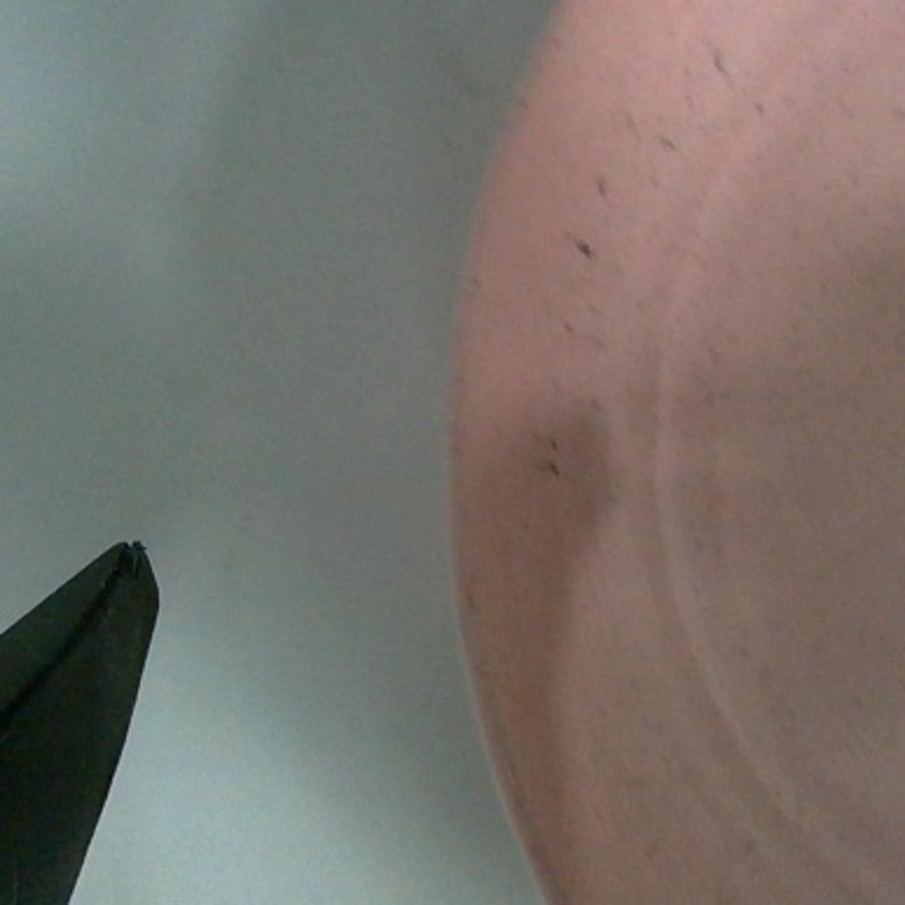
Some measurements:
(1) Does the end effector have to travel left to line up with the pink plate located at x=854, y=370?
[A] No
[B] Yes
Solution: [A] No
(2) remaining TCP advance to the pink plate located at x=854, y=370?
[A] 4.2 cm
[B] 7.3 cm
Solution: [A] 4.2 cm
